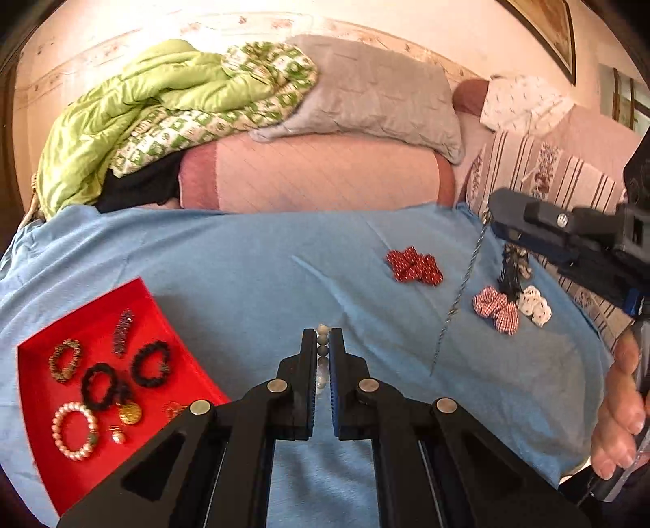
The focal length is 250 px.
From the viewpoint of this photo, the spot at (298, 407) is 0.073 metres away.
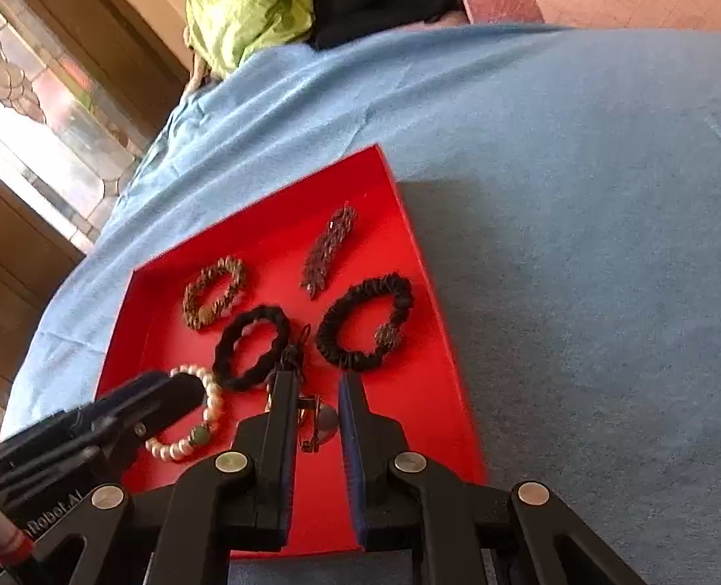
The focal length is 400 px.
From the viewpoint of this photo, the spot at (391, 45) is 0.401 metres away.
